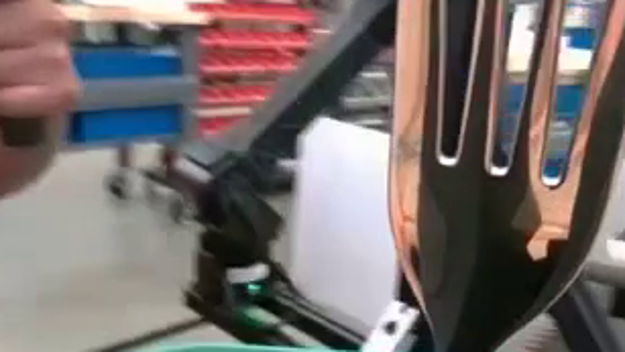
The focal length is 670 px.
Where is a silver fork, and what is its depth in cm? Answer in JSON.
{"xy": [495, 224], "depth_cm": 8.9}
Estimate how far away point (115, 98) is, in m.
2.371
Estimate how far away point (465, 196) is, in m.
0.089
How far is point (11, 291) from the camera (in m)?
2.112
